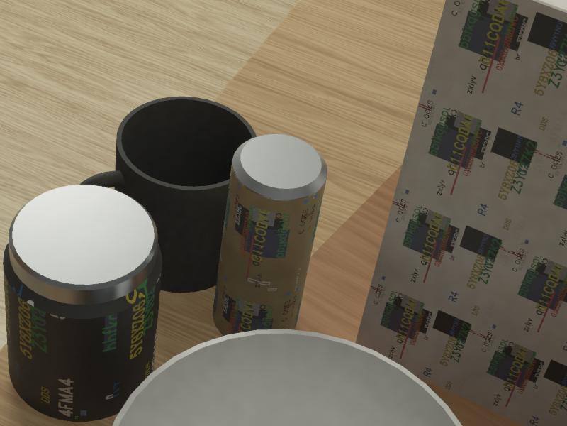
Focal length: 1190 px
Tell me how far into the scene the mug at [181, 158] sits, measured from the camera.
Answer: 30.9 inches
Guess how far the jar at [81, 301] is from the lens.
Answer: 23.7 inches
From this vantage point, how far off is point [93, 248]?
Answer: 24.2 inches
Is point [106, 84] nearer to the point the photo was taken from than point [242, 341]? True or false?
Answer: false
